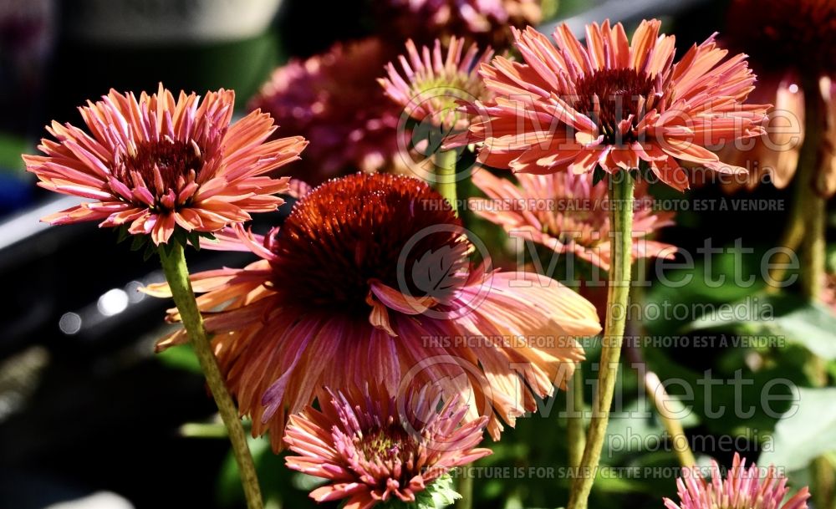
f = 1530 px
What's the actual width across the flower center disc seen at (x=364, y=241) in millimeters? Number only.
38
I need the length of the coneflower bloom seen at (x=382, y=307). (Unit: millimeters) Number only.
88
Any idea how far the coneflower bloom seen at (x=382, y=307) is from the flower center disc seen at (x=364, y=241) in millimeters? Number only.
20
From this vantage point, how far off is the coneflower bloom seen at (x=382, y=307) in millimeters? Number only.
291
